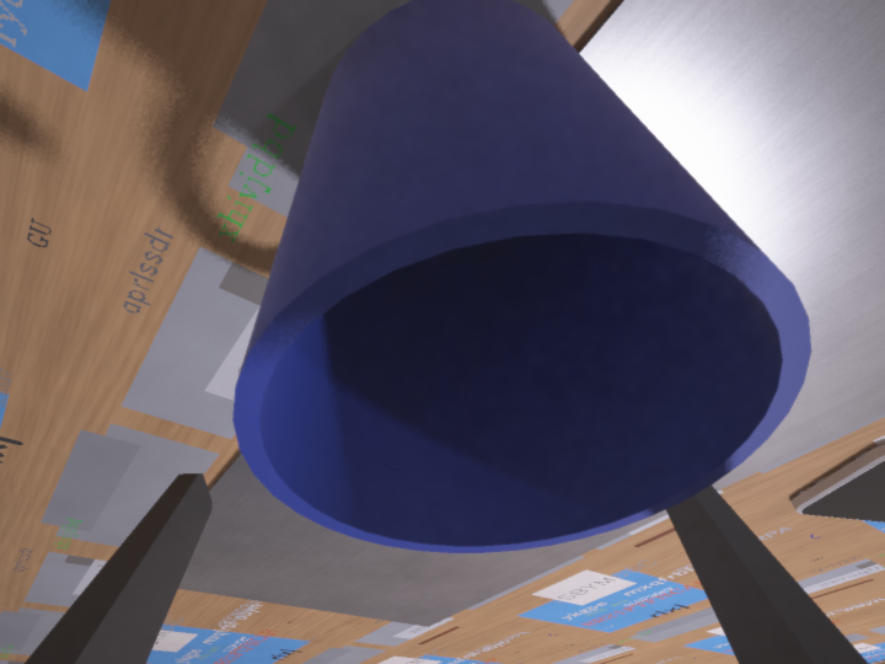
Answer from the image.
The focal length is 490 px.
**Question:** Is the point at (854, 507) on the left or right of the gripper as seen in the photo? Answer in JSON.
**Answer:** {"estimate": "right"}

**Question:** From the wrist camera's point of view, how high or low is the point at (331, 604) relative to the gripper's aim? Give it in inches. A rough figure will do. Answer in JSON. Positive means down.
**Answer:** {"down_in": 11}

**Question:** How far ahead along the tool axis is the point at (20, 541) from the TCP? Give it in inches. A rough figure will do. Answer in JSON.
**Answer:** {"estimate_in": 4}

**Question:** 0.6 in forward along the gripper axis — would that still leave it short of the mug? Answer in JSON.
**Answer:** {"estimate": true}

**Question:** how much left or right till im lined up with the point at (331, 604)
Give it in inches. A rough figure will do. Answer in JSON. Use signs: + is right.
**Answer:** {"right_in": -3}

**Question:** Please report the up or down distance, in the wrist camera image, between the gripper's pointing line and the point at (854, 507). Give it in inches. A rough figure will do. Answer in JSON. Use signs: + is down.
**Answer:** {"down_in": 6}

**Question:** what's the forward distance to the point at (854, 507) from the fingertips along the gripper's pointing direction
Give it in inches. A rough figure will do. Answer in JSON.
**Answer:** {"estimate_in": 5}

